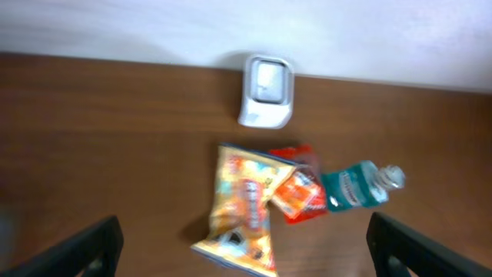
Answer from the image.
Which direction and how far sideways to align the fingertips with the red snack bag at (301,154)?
For the red snack bag at (301,154): 4.2 inches to the right.
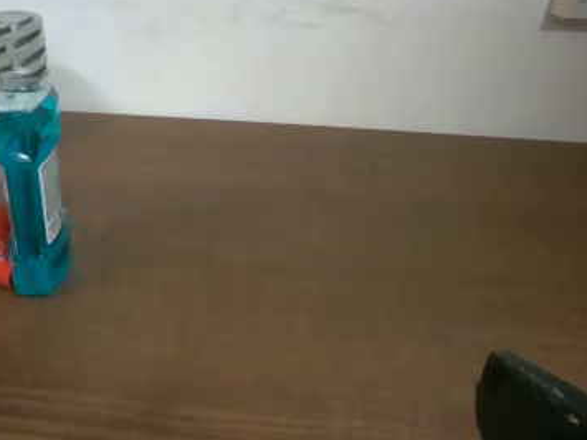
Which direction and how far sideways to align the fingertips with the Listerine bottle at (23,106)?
For the Listerine bottle at (23,106): 4.2 inches to the left.
